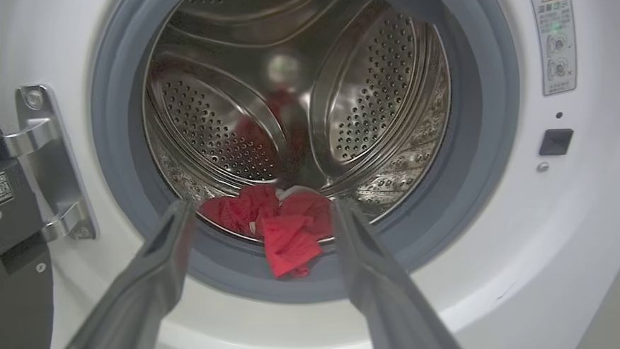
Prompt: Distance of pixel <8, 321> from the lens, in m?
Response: 0.220 metres

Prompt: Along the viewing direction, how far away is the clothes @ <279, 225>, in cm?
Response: 41.5 centimetres

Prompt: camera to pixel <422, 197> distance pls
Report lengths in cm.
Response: 37.3 centimetres

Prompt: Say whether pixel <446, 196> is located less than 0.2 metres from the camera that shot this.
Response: no

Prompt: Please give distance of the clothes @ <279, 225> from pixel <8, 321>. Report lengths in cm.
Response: 26.8 centimetres

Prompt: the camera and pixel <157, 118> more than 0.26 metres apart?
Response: yes

